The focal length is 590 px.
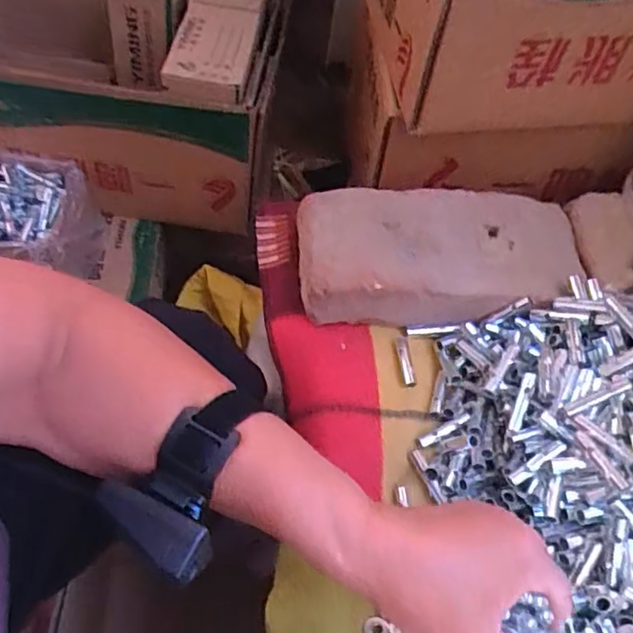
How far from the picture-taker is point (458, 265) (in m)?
0.497

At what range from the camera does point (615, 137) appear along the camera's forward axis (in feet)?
1.864

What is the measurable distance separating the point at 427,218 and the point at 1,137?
46.8 cm

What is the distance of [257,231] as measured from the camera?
0.577 meters

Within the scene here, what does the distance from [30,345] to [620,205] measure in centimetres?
50.0

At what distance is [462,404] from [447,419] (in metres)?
0.020

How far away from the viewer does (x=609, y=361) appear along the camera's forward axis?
43.6 cm

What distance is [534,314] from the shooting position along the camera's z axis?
487 mm

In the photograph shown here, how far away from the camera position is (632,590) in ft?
1.158

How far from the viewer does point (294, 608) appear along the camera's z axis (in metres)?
0.382

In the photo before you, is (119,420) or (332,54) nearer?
(119,420)

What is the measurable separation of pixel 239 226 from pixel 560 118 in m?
0.347

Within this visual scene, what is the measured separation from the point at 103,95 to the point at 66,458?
395 mm

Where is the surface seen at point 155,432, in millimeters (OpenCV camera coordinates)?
(-90, 65, 317)

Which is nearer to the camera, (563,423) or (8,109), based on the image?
(563,423)

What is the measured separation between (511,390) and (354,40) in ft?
1.902

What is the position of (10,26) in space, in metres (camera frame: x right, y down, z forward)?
(-0.385, -0.361, 0.748)

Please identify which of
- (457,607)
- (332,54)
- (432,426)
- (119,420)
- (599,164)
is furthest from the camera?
(332,54)

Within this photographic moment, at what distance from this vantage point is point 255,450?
1.023ft

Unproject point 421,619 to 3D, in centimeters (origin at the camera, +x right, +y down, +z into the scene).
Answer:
(5.1, 14.8, 27.9)

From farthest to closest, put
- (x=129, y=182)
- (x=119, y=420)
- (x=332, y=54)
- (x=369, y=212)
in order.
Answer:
(x=332, y=54), (x=129, y=182), (x=369, y=212), (x=119, y=420)

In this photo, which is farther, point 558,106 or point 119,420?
point 558,106

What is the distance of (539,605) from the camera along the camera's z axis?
0.292 meters
